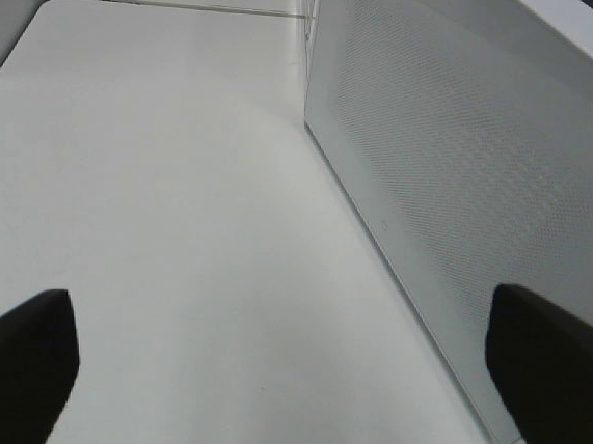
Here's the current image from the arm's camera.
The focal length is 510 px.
Which sits further from the lens, point (349, 38) or point (510, 158)? Answer: Point (349, 38).
Which sits further from the lens, point (171, 431) or point (132, 53)? Answer: Point (132, 53).
Which sits further from the lens, point (526, 25) or point (142, 88)? Answer: Point (142, 88).
Estimate depth: point (95, 33). No need to be exact. Spell it out. Answer: Sixty centimetres.
